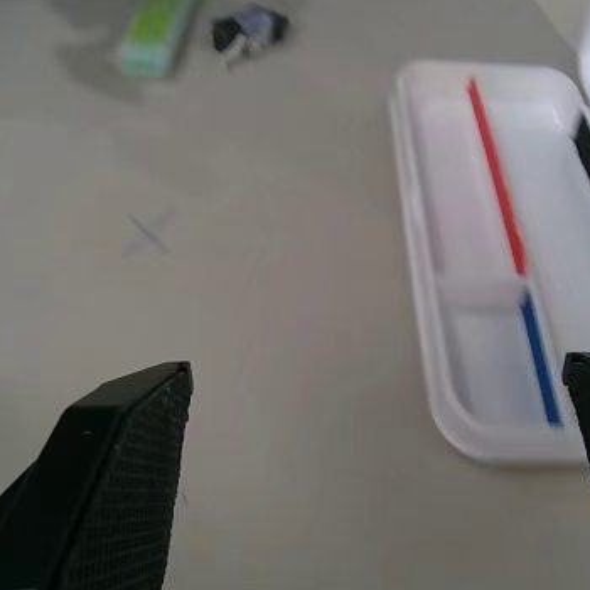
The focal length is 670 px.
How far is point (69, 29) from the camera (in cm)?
34.5
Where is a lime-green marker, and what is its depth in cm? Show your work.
Position in the image: (147, 51)
Edges: (142, 5), (188, 24)
Apparent size = √((188 − 142)² + (24 − 5)²) = 50 px
Physical size ≈ 2.7 cm
Distance from the camera = focal length × physical size ÷ apparent size = 670 × 2.7 ÷ 50 = 36.2 cm
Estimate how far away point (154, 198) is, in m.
0.28
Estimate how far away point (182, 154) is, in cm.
30.0
